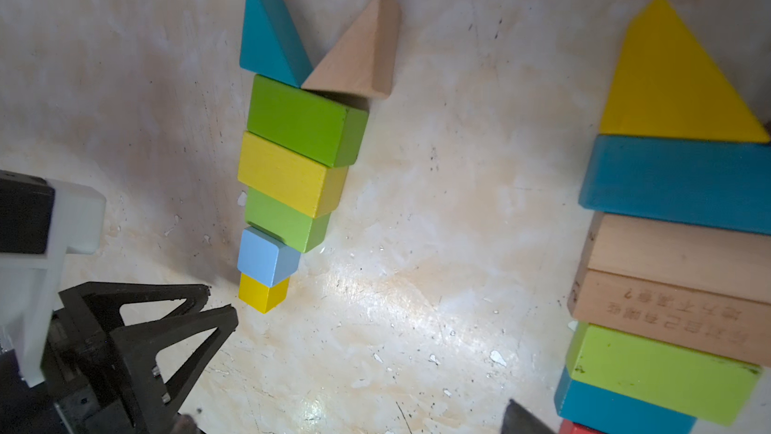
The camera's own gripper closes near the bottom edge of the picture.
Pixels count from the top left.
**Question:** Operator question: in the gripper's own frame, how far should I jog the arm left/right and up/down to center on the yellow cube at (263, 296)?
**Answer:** It's 2.5 inches left and 1.4 inches down.

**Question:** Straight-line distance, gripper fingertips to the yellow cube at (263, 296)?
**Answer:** About 5.5 inches from the yellow cube at (263, 296).

